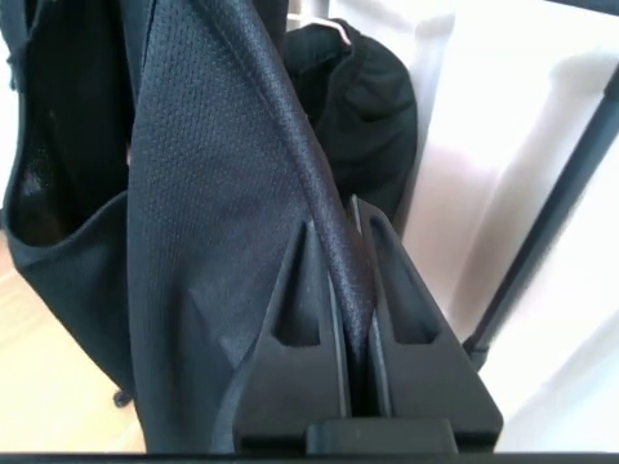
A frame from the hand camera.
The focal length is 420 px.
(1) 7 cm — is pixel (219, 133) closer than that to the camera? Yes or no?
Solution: No.
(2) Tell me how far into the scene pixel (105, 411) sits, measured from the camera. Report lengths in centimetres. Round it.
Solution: It's 109 cm away.
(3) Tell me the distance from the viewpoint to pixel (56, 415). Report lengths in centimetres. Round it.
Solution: 107 cm from the camera.
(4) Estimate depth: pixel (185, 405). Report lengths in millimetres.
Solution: Estimated at 191 mm.
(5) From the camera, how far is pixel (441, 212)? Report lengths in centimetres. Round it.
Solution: Its depth is about 63 cm.
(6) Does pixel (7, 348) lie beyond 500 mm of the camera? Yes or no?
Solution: Yes.
